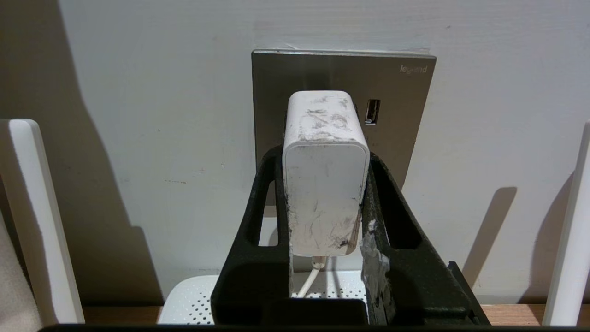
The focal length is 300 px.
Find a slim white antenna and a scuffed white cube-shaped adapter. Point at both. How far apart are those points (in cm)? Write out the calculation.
Slim white antenna: at (37, 216), depth ≈ 11.0 cm
Scuffed white cube-shaped adapter: at (325, 185), depth ≈ 10.8 cm
Gap in the image plane ≈ 10.7 cm
Depth gap = 11.0 - 10.8 = 0.2 cm
Total distance = √(gap in the image plane² + depth gap²) = √(10.7² + 0.2²) = 10.7 cm
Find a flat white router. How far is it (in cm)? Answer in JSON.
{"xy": [193, 299], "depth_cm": 19.8}
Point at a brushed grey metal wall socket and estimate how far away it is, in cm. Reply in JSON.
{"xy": [406, 115], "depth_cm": 15.6}
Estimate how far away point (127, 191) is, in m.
0.182
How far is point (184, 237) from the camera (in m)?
0.201
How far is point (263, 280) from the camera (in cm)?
7.2
